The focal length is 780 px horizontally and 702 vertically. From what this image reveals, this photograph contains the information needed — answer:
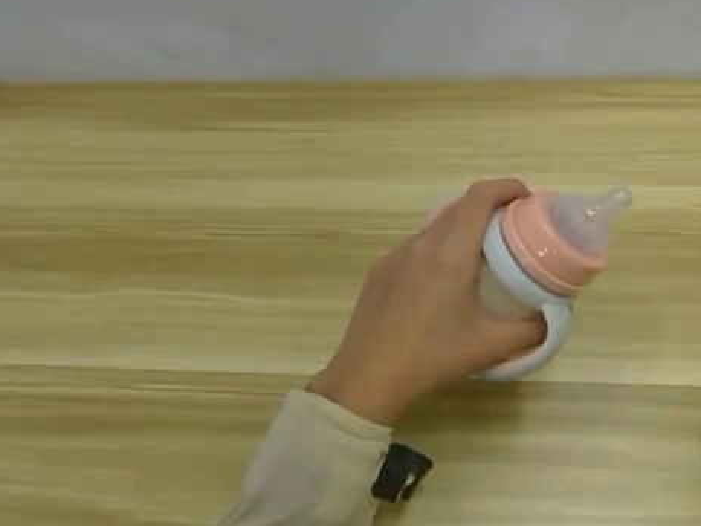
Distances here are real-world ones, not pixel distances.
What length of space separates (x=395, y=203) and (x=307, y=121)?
125 mm

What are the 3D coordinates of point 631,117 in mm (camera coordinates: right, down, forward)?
(230, -132, 614)

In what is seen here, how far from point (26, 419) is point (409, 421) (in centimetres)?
25.3

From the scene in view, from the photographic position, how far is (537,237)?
0.391m

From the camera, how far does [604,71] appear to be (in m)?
0.644

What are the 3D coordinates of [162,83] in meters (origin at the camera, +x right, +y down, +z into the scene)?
(-0.172, -0.183, 0.710)

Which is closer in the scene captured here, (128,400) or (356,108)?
(128,400)

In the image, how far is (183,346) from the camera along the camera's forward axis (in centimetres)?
55.5

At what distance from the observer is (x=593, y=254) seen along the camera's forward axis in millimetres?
394

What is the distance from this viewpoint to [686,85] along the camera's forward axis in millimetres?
626

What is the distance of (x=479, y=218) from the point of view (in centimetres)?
40.3

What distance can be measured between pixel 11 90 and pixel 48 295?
0.819 feet

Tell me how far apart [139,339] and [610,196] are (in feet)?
1.132

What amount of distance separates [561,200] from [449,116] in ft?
0.892

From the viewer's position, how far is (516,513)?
46.8cm

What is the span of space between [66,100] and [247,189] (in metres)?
0.213

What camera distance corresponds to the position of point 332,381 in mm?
403

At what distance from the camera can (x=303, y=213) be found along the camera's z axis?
608 mm

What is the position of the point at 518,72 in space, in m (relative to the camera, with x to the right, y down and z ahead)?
(0.146, -0.184, 0.654)
